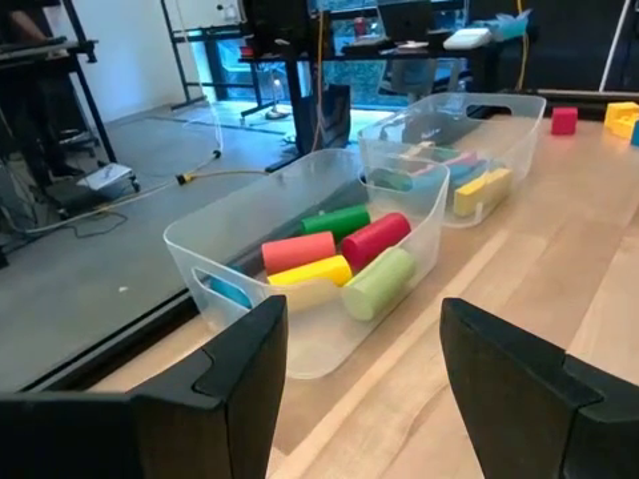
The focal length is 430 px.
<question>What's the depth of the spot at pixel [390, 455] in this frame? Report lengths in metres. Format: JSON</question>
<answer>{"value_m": 0.224}</answer>
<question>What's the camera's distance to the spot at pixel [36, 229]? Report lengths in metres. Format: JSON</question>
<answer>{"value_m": 2.600}</answer>
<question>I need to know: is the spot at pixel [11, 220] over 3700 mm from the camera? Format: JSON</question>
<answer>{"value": false}</answer>
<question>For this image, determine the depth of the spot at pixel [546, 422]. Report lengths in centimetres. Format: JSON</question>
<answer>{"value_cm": 6.3}</answer>
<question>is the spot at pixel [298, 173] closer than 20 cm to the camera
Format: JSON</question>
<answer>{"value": false}</answer>
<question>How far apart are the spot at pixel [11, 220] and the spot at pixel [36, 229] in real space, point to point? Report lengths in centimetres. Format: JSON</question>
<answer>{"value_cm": 13.9}</answer>
